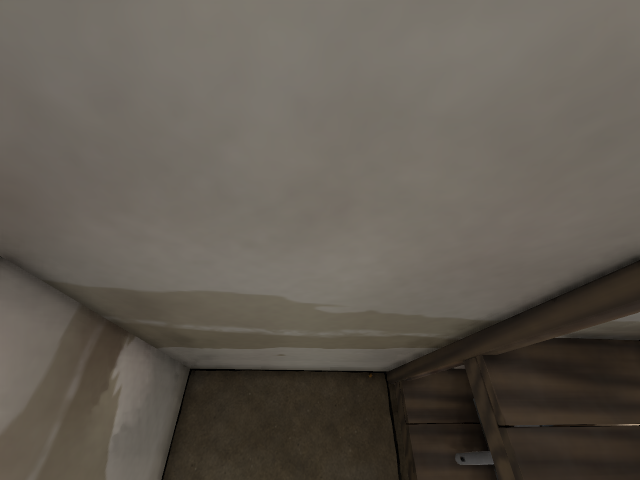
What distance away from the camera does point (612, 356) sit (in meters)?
0.47

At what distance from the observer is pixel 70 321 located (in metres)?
0.32

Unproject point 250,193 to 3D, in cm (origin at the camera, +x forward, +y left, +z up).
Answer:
(17.4, 4.7, 3.2)

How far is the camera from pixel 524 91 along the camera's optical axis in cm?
12.1

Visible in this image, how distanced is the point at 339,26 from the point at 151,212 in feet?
0.56

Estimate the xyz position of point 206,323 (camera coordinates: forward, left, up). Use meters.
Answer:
(0.405, 0.180, -0.133)

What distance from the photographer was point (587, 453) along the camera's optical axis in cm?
37.3

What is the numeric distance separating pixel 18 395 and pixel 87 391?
108 millimetres

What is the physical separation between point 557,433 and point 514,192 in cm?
44.4

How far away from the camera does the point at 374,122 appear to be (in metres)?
0.13

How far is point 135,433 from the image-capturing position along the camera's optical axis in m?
0.49

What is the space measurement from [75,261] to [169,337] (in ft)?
0.92

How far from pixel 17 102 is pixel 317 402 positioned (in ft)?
2.75

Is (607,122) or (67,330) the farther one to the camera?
(67,330)

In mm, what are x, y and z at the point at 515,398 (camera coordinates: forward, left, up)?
(403, -309, -250)

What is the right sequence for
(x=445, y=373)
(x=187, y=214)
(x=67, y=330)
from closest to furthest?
(x=187, y=214) → (x=67, y=330) → (x=445, y=373)

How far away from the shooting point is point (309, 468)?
26.00 inches

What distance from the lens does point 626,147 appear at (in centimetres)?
14.6

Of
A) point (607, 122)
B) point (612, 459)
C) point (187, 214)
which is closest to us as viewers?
point (607, 122)

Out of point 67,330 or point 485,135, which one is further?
point 67,330

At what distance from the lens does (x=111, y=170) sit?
0.16 metres

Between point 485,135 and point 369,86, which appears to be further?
point 485,135

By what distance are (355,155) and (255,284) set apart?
7.75 inches
